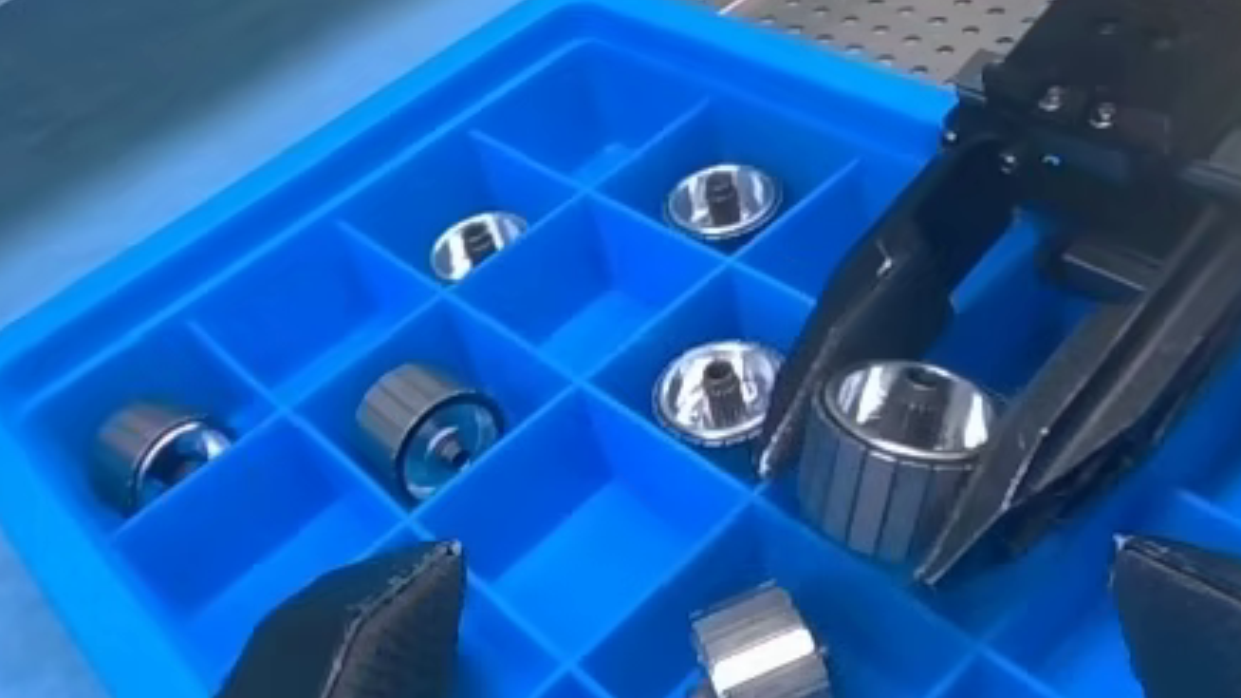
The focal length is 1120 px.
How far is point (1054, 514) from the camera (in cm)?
18.1
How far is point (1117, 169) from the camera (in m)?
0.194
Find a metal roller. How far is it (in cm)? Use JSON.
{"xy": [895, 443], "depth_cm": 18.8}
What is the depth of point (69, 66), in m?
0.513
